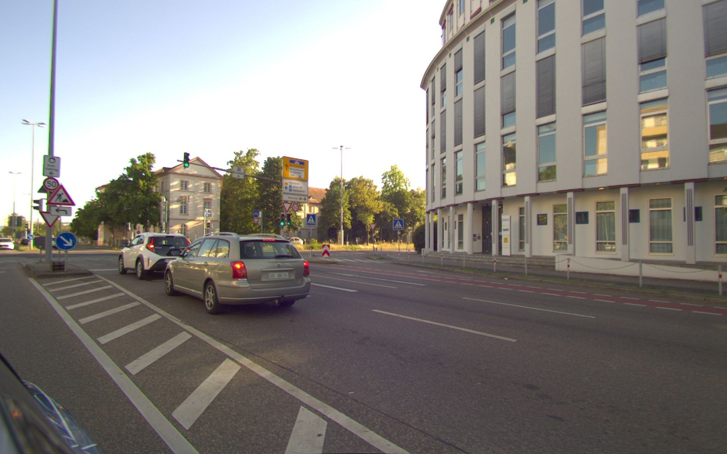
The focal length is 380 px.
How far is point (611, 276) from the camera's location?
1644 cm

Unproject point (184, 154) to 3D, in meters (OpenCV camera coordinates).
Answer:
(-9.71, -3.86, 21.21)

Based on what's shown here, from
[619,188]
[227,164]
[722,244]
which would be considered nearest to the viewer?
[722,244]

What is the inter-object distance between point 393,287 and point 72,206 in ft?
38.2

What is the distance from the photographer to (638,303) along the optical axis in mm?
9728

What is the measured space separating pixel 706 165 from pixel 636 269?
16.9 feet

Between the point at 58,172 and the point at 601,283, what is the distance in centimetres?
2308

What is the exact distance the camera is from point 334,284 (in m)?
12.0

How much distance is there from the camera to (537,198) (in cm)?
2284

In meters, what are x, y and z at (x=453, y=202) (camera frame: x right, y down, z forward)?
(7.08, -1.66, 27.91)

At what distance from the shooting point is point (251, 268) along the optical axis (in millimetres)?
6460

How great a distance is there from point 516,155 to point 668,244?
9707 millimetres

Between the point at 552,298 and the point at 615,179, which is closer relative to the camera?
the point at 552,298

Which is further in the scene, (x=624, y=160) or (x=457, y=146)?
(x=457, y=146)

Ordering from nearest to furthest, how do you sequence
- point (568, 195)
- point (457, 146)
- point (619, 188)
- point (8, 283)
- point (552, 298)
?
point (552, 298) → point (8, 283) → point (619, 188) → point (568, 195) → point (457, 146)

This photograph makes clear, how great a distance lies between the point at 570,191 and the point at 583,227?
7.37 ft

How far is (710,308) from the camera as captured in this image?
369 inches

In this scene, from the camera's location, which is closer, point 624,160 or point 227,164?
point 624,160

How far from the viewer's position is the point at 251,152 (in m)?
73.7

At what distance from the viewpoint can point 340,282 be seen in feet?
40.7

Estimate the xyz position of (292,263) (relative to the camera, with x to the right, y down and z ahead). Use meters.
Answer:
(-1.22, 0.67, 6.98)

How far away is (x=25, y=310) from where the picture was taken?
23.2 feet

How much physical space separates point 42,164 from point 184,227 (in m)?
52.6
